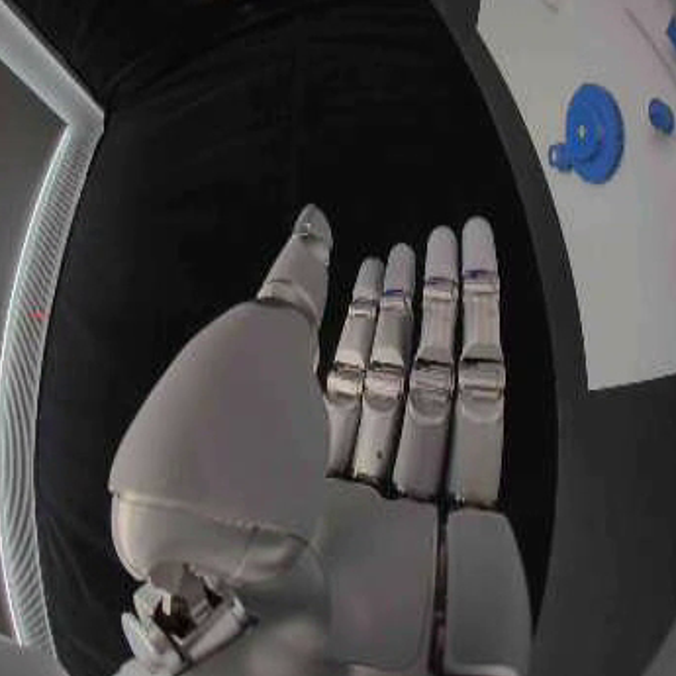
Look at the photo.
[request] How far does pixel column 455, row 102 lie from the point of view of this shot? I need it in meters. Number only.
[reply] 0.701
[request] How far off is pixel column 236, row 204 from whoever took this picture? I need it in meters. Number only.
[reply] 0.745
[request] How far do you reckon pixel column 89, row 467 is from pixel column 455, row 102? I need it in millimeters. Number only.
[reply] 1669
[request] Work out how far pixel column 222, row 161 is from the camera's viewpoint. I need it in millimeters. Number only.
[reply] 785
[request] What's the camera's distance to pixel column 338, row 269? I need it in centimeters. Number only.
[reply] 66.4
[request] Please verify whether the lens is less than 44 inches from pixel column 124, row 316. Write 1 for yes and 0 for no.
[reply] 1
